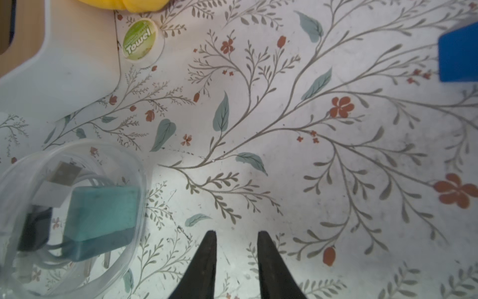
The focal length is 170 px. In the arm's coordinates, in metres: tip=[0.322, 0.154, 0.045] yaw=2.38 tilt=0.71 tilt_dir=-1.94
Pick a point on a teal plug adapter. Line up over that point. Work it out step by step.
Teal plug adapter: pixel (92, 217)
Spot straight below the gripper: (251, 226)
Error right in the picture ~ -0.112 m
Error up in the picture ~ 0.005 m
Picture right, in the arm's axes = (cos(yaw), sin(yaw)) = (cos(2.38), sin(2.38)) = (-0.724, 0.690)
Picture up, in the arm's axes = (-sin(yaw), cos(yaw)) = (-0.690, -0.724)
Move = error right * picture right + error up * picture up = -0.112 * (-0.724, 0.690) + 0.005 * (-0.690, -0.724) = (0.078, -0.081) m
Goal = tip + move = (0.322, 0.154) + (0.078, -0.081) = (0.400, 0.073) m
Distance to move = sqrt(0.078**2 + (-0.081)**2) = 0.112 m
Lined up already (within 0.02 m)? 0.112 >= 0.02, so no
